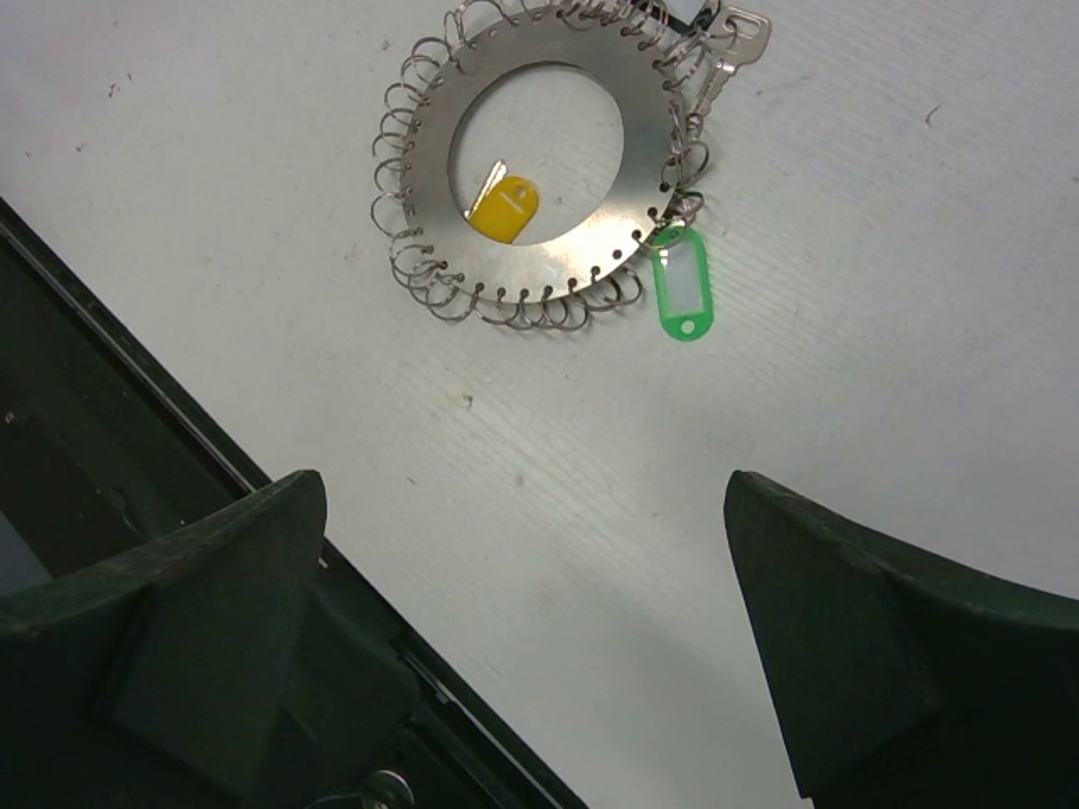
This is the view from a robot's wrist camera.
If this shot were printed on clear film and looked at from the front, would the yellow tag at pixel [508, 209] appear on the left or right of the green tag at pixel [680, 260]?
a. left b. right
a. left
With the camera turned upside down around its lens axis, which side of the yellow tag at pixel [508, 209] would the green tag at pixel [680, 260] be on, left or right?
a. right b. left
b. left
